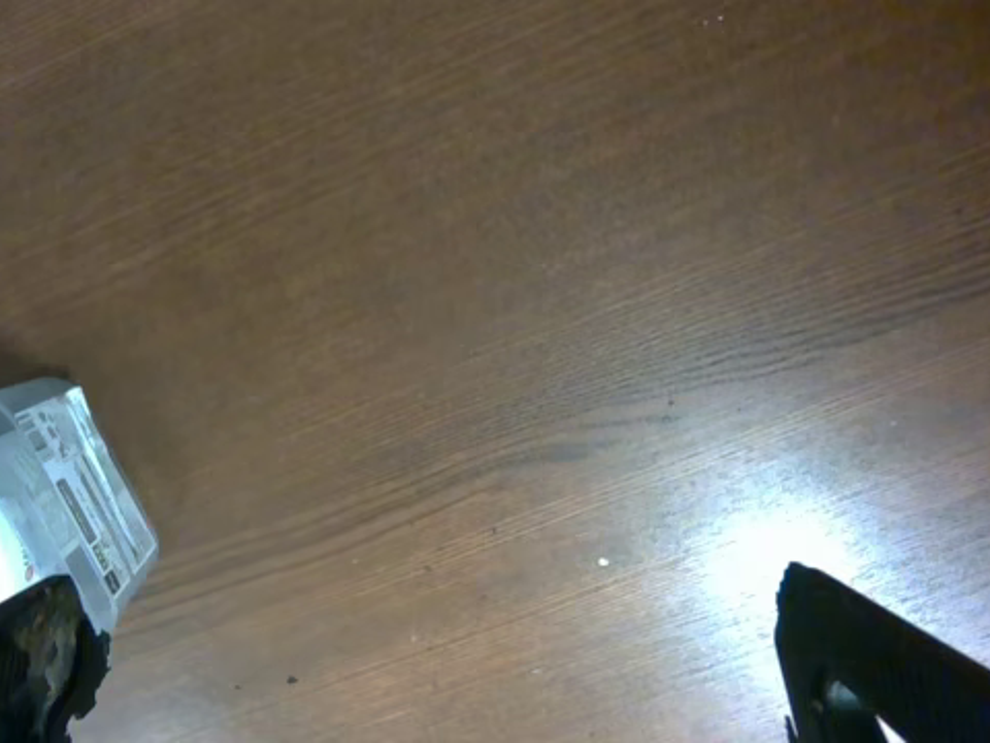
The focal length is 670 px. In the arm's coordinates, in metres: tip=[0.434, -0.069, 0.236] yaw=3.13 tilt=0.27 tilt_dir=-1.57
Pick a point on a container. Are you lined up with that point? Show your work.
Container: at (62, 486)
Going straight down, the gripper lands at: (409, 359)
Offset right in the image ≈ -0.149 m
Offset up in the image ≈ -0.048 m
Image right, in the arm's axes = (cos(yaw), sin(yaw)) = (cos(3.13), sin(3.13)) = (-1.000, 0.012)
Image up, in the arm's axes = (-sin(yaw), cos(yaw)) = (-0.012, -1.000)
Move = offset right × image right + offset up × image up = -0.149 × (-1.000, 0.012) + (-0.048) × (-0.012, -1.000) = (0.150, 0.046) m
Target = tip + move = (0.434, -0.069) + (0.150, 0.046) = (0.584, -0.023) m
Length of the move = √(0.150² + 0.046²) = 0.157 m
Lined up (within 0.02 m)? 0.157 ≥ 0.02, so no
